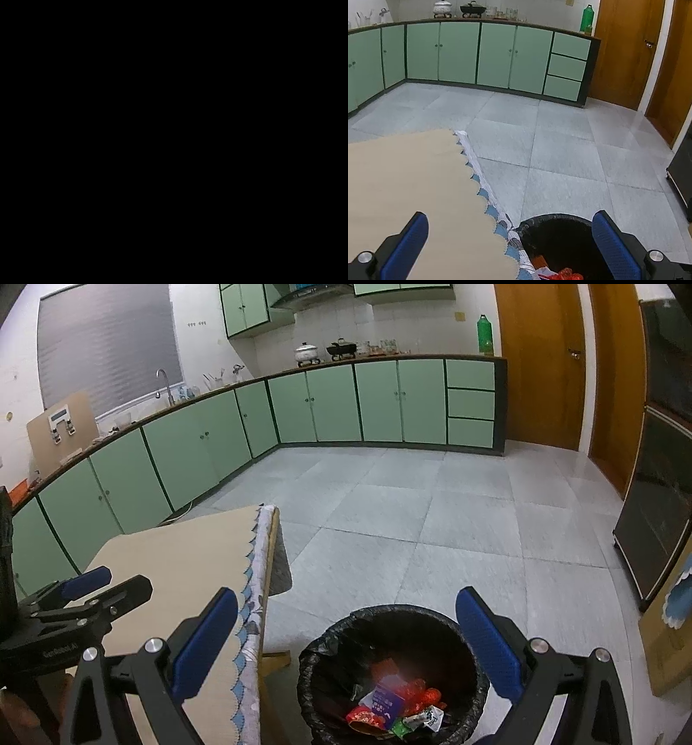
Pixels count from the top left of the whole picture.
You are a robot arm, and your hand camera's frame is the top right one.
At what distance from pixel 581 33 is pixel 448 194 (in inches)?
75.59

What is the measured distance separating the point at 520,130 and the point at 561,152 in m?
0.348

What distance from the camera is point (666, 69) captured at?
1.970 metres

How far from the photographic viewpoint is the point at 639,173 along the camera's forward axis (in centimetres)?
128.4

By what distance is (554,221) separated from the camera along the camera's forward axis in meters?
0.542

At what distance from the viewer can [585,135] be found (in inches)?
63.49

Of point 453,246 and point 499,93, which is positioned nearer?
point 453,246

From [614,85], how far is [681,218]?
6.077 ft

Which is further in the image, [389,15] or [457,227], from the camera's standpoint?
[389,15]

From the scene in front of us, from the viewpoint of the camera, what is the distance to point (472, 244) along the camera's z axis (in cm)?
23.4

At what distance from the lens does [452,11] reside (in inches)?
83.98

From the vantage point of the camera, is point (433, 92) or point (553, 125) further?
point (433, 92)

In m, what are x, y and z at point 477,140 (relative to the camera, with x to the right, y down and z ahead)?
(-0.280, -0.001, 1.334)

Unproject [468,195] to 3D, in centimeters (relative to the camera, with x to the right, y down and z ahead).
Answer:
(-7.8, 8.3, 30.1)

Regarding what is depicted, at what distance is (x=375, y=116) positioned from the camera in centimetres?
142.7

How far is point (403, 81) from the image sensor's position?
6.999 ft

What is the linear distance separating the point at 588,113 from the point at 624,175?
0.964 metres
